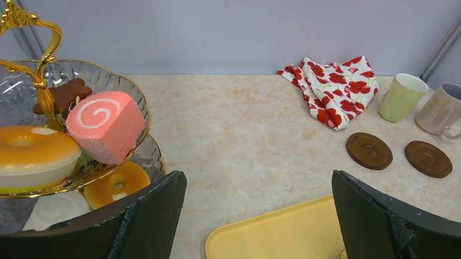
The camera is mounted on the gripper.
Lining my fingers up with the tart near (33, 152) takes a sideways move of 16 centimetres to the left.
The remaining forward travel before the fingers are even with the tart near (33, 152) is 3 centimetres.
The approach-axis offset between the TCP and the roll near (106, 125) is 6 centimetres.
For the fingers to line up with the roll near (106, 125), the hand should shift 12 centimetres to the left.
